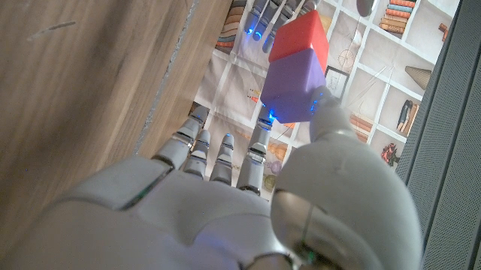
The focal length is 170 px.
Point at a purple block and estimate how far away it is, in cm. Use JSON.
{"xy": [294, 78], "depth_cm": 12.2}
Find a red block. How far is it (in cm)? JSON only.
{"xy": [301, 34], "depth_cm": 13.3}
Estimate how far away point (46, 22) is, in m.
0.122
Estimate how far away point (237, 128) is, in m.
0.593
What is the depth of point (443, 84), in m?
1.261
